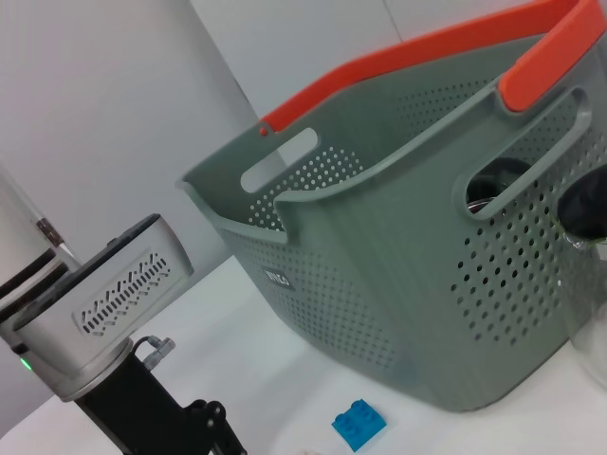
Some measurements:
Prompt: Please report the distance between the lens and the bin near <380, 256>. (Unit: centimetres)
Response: 33.8

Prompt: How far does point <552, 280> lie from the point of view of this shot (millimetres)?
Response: 391

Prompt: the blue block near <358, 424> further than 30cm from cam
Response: yes

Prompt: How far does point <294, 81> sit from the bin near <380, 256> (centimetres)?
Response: 50.3

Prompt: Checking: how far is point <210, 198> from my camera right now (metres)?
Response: 0.609

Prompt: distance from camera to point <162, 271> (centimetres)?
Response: 35.2

